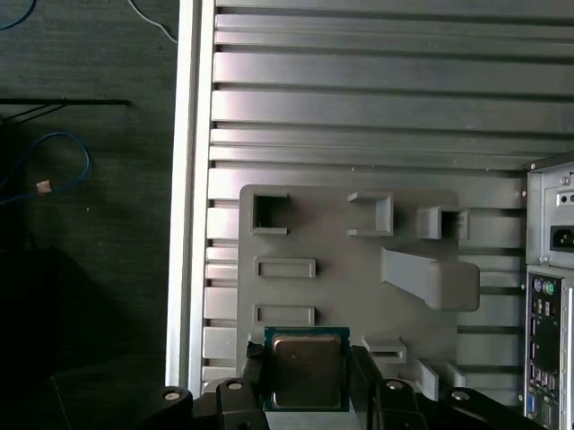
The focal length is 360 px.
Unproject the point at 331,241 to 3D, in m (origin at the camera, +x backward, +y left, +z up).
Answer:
(-0.350, -0.043, -0.022)

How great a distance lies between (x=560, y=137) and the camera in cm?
36.1

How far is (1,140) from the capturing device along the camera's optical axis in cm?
118.6

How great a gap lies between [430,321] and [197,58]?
357mm

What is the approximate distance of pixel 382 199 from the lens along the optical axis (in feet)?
1.065

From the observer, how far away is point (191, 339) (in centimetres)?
35.4

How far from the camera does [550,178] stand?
0.338 meters

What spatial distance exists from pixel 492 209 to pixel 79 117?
1322 mm

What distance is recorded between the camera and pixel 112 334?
1198mm

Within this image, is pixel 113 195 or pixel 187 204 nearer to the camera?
pixel 187 204

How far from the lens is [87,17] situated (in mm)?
1238

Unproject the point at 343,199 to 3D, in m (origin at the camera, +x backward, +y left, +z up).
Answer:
(-0.352, -0.055, 0.020)

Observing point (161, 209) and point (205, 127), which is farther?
point (161, 209)

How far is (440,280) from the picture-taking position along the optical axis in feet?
0.692

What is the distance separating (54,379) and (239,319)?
3.991 ft

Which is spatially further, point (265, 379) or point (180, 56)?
point (180, 56)

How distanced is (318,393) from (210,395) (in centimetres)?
5.8

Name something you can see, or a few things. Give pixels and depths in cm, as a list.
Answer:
- grey holder plate (341,270): 34.9 cm
- cpu (307,369): 14.9 cm
